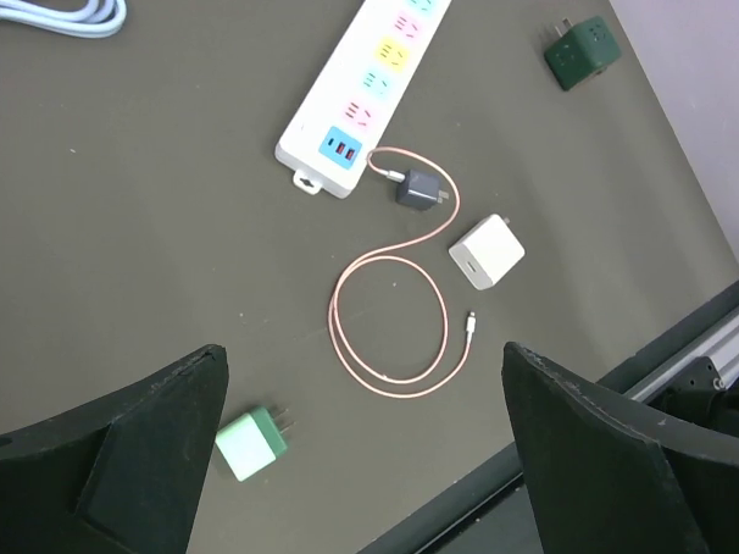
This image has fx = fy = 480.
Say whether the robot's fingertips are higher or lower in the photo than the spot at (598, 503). The robot's fingertips are higher in the photo.
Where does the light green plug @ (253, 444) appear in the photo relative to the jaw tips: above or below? The light green plug @ (253, 444) appears below the jaw tips in the photo.
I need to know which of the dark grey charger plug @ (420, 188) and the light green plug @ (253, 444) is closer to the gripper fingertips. It's the light green plug.
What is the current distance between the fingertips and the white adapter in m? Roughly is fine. Something like 0.35 meters.
